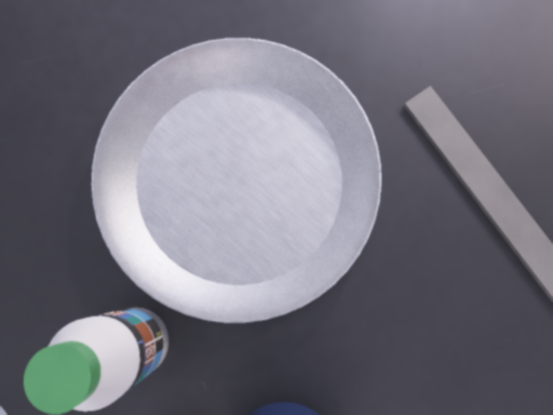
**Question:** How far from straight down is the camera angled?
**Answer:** 8 degrees.

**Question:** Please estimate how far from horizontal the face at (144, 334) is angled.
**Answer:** 90 degrees.

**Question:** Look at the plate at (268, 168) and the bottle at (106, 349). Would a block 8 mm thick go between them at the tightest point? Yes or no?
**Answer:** Yes.

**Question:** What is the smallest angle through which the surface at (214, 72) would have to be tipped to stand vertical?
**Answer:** 51 degrees.

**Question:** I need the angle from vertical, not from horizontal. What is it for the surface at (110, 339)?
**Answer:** 24 degrees.

